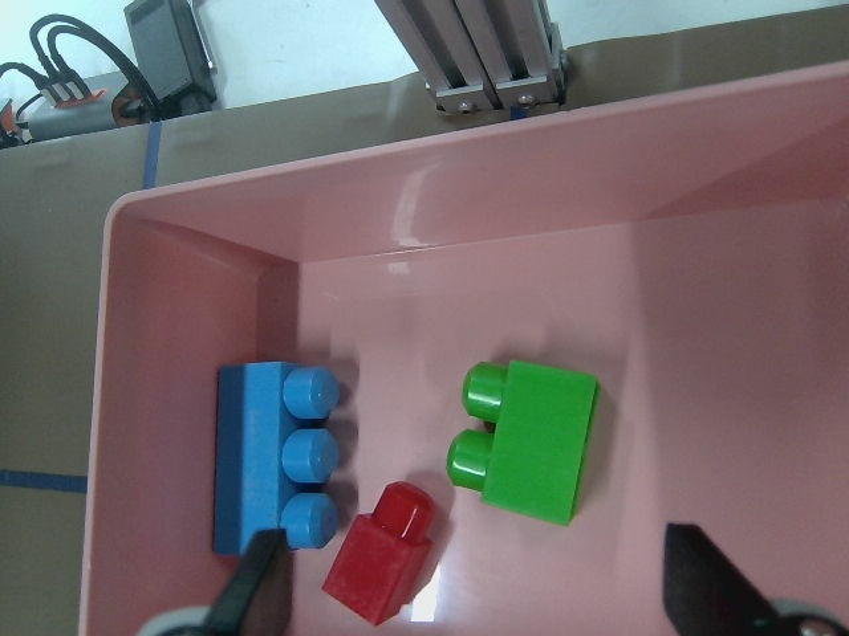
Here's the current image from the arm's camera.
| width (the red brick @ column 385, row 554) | 41mm. |
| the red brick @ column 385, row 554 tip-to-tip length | 62mm. |
